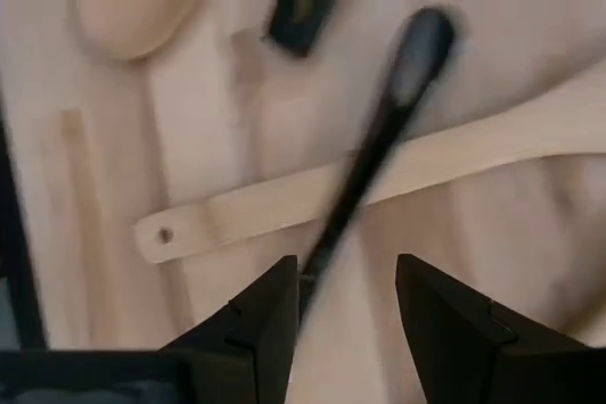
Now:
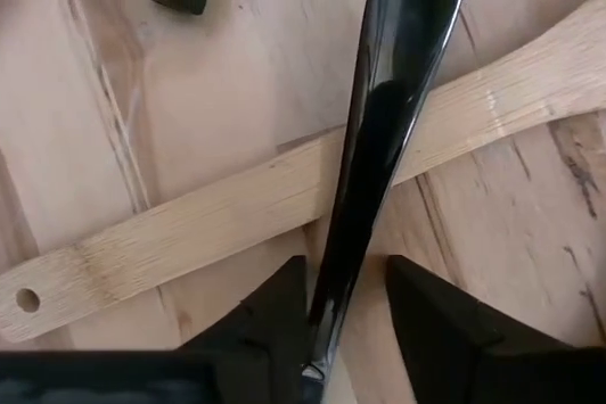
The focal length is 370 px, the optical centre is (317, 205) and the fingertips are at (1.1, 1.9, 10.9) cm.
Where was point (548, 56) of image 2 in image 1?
[544, 112]
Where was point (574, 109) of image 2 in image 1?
[562, 150]
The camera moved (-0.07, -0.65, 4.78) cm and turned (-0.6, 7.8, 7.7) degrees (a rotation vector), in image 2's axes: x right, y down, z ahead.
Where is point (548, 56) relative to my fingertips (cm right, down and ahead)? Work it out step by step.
Same point in image 1: (544, 112)
Lens distortion: small
With the camera's turn undone = (544, 112) rotated by (0.6, -7.8, -7.7) degrees = (467, 90)
Disparity in x = 467 − 548 = -81 px
Pixels from centre = 467 − 317 = 150 px
Depth = (focal length × move right − pixels from centre × move ahead) / disparity = (370 × (-0.07) − 150 × 4.78) / (-81) = (-25.9 − 717) / (-81) = -742.9 / (-81) = 9.2 cm
Right of the camera = (x − centre x) × depth / focal length = (548 − 317) × 9.2 / 370 = 5.7 cm
Down from the camera = (y − centre y) × depth / focal length = (56 − 205) × 9.2 / 370 = -3.7 cm
Offset = (right, down, depth) − fingertips = (5.7, -3.7, 9.2) − (1.1, 1.9, 10.9) = (4.6, -5.6, -1.7) cm
Would the fingertips close on that exact spot? no
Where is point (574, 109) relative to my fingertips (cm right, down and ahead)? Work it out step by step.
Same point in image 1: (562, 150)
Lens distortion: small
With the camera's turn undone = (562, 150) rotated by (0.6, -7.8, -7.7) degrees = (487, 123)
Disparity in x = 487 − 574 = -87 px
Pixels from centre = 487 − 317 = 170 px
Depth = (focal length × move right − pixels from centre × move ahead) / disparity = (370 × (-0.07) − 170 × 4.78) / (-87) = (-25.9 − 812.6) / (-87) = -838.5 / (-87) = 9.6 cm
Right of the camera = (x − centre x) × depth / focal length = (574 − 317) × 9.6 / 370 = 6.7 cm
Down from the camera = (y − centre y) × depth / focal length = (109 − 205) × 9.6 / 370 = -2.5 cm
Offset = (right, down, depth) − fingertips = (6.7, -2.5, 9.6) − (1.1, 1.9, 10.9) = (5.6, -4.4, -1.3) cm
Would the fingertips close on that exact spot? no
